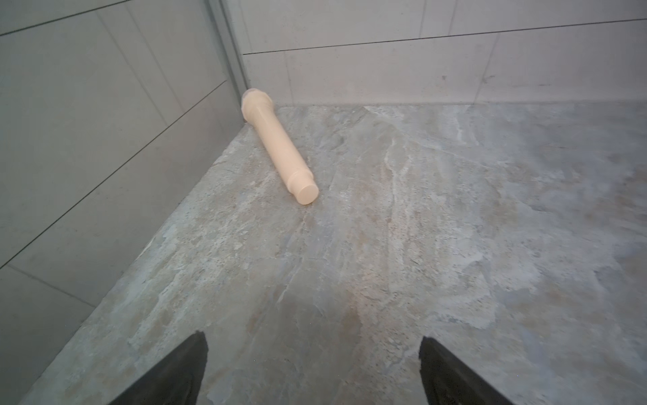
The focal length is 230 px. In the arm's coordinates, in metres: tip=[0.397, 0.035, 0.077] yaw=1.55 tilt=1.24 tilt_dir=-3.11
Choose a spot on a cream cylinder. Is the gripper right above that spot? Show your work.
Cream cylinder: pixel (280, 145)
Going straight down, the gripper lands at: (324, 382)
Offset right in the image ≈ -0.042 m
Offset up in the image ≈ 0.221 m
Image right, in the arm's axes = (cos(yaw), sin(yaw)) = (cos(1.55), sin(1.55)) = (0.021, 1.000)
Image up, in the arm's axes = (-sin(yaw), cos(yaw)) = (-1.000, 0.021)
Move = offset right × image right + offset up × image up = -0.042 × (0.021, 1.000) + 0.221 × (-1.000, 0.021) = (-0.222, -0.037) m
New position = tip + move = (0.397, 0.035) + (-0.222, -0.037) = (0.175, -0.002) m
Distance to move = √((-0.222)² + (-0.037)²) = 0.225 m
Lined up (within 0.02 m)? 0.225 ≥ 0.02, so no
